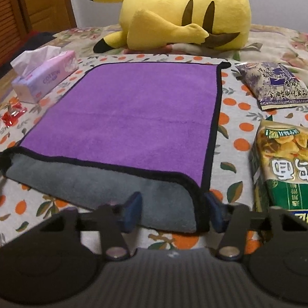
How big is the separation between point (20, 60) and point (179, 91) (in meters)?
0.352

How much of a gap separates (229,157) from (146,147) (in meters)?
0.097

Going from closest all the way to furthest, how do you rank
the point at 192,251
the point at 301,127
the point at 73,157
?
the point at 192,251
the point at 301,127
the point at 73,157

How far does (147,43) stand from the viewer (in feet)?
1.491

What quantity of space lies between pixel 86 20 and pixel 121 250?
212.2 cm

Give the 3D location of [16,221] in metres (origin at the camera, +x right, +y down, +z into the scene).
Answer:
(-0.172, 0.082, 0.183)

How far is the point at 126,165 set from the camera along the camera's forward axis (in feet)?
0.703

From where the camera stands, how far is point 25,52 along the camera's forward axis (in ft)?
1.017

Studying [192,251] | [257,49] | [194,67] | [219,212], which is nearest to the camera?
[192,251]

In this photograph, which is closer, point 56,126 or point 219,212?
point 219,212

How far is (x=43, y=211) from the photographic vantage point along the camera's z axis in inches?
7.50

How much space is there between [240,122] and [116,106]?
0.187m

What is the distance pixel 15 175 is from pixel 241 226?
0.907 feet

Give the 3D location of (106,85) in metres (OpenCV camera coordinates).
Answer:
(-0.094, -0.131, 0.348)

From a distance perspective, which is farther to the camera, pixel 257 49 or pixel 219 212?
pixel 257 49

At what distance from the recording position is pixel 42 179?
0.673 feet

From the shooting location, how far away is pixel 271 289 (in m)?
0.034

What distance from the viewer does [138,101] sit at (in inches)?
11.63

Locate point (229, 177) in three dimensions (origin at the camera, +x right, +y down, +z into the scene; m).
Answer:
(0.077, 0.024, 0.188)

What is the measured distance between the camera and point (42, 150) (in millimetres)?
246

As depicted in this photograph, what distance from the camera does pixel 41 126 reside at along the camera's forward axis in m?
0.290

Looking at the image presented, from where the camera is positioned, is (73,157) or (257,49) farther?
(257,49)

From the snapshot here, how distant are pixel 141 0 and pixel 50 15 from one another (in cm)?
149.1
